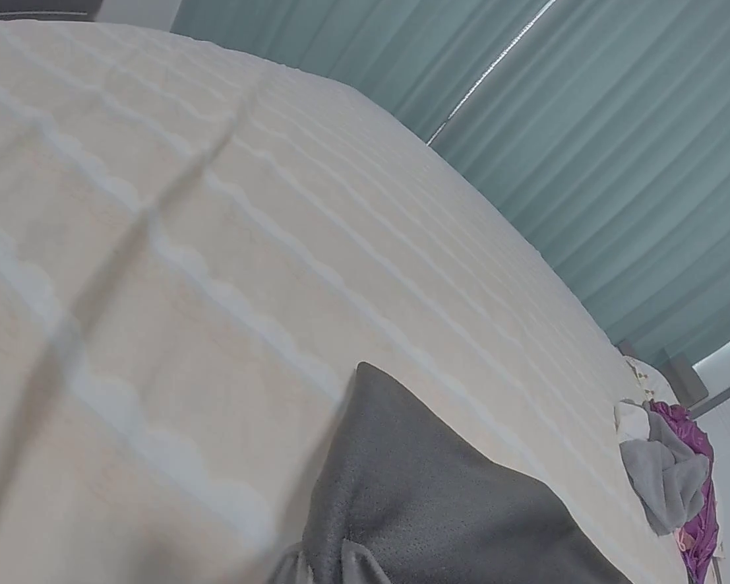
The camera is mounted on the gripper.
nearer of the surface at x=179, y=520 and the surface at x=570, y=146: the surface at x=179, y=520
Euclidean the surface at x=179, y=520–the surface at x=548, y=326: 60.0cm
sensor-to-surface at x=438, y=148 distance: 149.8cm
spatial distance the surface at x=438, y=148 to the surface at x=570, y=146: 55.4cm
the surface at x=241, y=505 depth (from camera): 9.7cm
